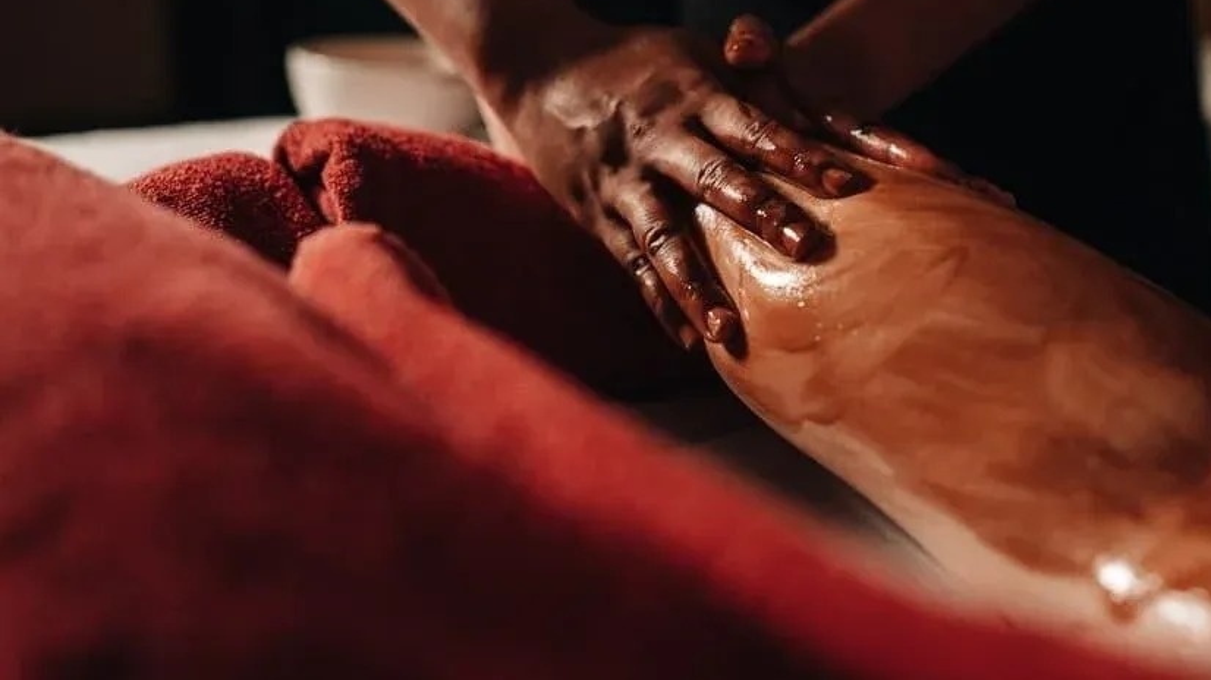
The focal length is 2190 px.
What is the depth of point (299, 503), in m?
0.657
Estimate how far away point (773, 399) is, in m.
0.973
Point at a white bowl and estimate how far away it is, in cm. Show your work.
Location: (380, 82)
Edges: (285, 63), (477, 103)
Size in pixels = √((477 - 285)² + (103 - 63)²) = 196 px
Real size ≈ 14.0 cm
Depth = focal length × real size / size in pixels = 2190 × 14.0 / 196 = 156.4 cm
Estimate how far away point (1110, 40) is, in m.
1.389
